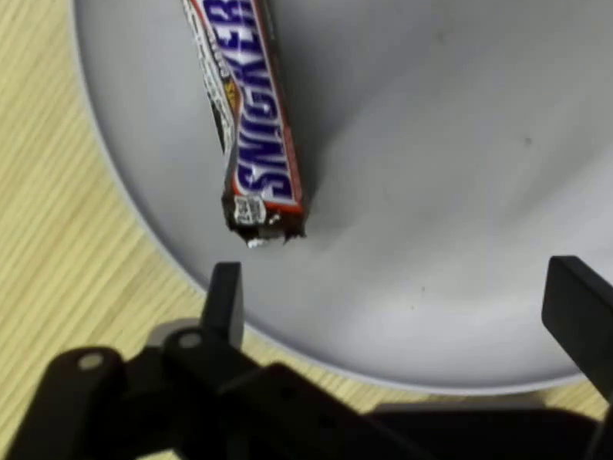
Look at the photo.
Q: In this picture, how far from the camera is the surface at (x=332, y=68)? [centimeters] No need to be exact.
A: around 20 cm
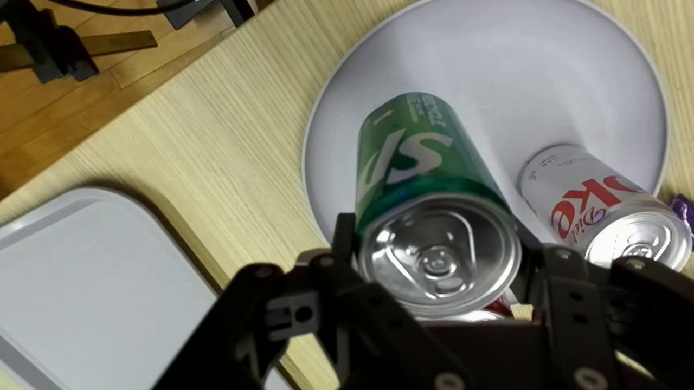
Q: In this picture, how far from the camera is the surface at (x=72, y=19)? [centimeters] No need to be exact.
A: around 102 cm
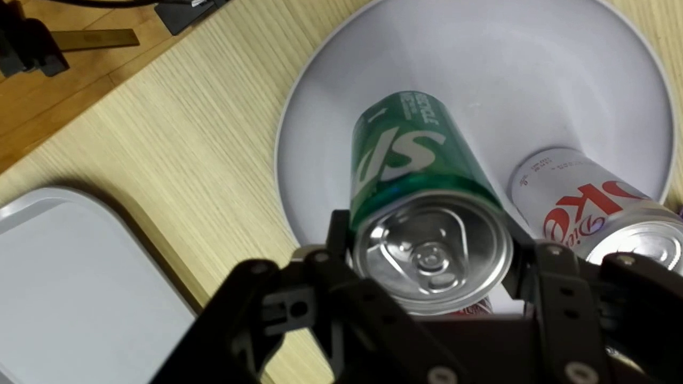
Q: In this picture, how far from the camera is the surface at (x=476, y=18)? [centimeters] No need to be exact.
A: around 24 cm
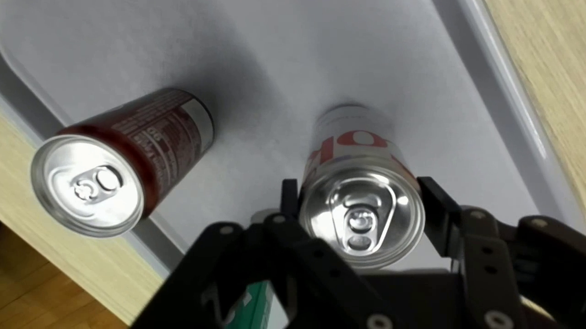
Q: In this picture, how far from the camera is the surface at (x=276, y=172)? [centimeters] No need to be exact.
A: around 26 cm
